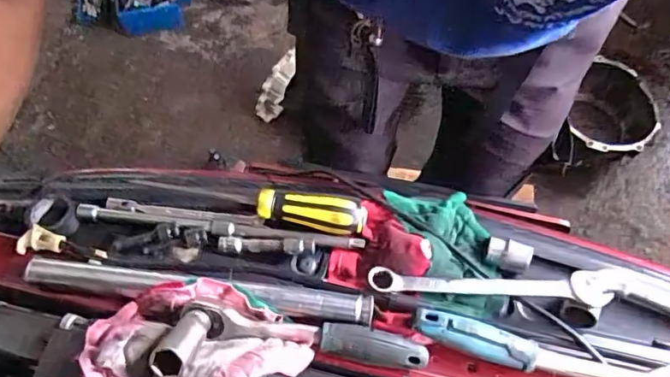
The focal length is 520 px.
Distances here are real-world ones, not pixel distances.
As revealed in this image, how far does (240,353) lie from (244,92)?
1665 mm

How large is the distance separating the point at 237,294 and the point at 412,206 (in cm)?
19.6

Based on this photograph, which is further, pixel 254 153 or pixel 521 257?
pixel 254 153

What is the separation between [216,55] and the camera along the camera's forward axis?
199.0cm

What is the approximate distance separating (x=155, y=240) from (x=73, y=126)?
146.3cm

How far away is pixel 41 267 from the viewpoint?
434 mm

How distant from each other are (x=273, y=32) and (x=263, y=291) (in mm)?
1733

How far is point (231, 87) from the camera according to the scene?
6.406 ft

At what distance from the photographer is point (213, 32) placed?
2009mm

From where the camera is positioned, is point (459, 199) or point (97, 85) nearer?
point (459, 199)

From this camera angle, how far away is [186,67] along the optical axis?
195.1 cm

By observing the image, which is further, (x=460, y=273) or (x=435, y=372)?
(x=460, y=273)

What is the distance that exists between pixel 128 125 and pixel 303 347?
160.8 cm

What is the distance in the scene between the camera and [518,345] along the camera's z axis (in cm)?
41.6

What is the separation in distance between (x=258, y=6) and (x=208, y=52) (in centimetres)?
26.9

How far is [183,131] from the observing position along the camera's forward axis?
1.854 meters

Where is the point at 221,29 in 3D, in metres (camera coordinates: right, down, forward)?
(-0.442, -0.614, 2.012)

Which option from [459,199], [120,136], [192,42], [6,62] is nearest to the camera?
[6,62]

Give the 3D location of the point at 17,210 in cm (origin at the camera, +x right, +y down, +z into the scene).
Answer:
(-32.6, 2.3, 51.8)

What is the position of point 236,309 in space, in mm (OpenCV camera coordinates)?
(-82, 101, 424)

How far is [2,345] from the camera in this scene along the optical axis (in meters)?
0.429

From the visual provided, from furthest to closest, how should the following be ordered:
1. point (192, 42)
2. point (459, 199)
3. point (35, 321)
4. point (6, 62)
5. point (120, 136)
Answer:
point (192, 42), point (120, 136), point (459, 199), point (35, 321), point (6, 62)

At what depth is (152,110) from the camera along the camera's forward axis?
185.8 centimetres
